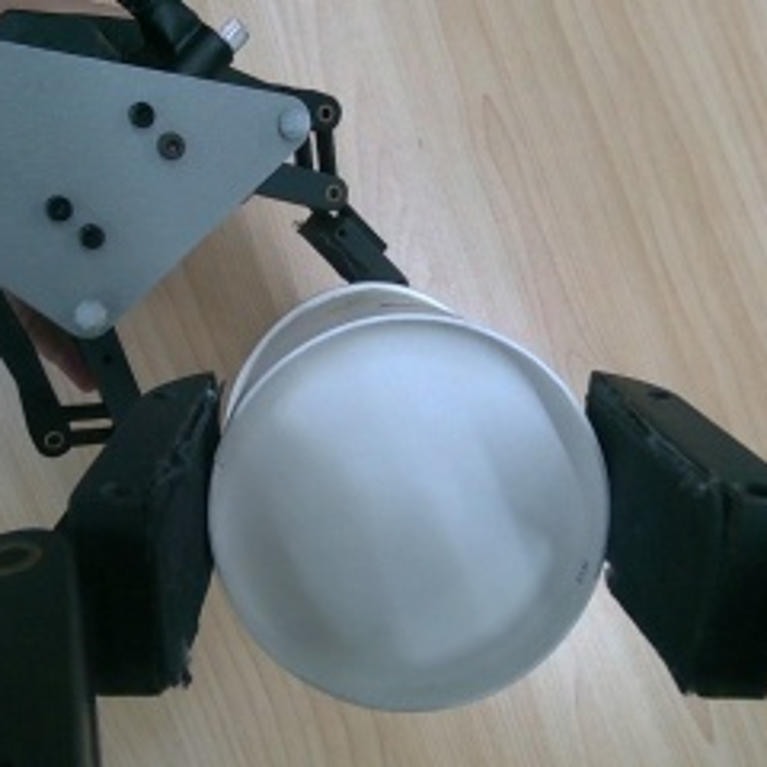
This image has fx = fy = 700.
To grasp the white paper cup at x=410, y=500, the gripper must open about 5.0 cm.
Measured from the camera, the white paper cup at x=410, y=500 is 8.9 cm away.
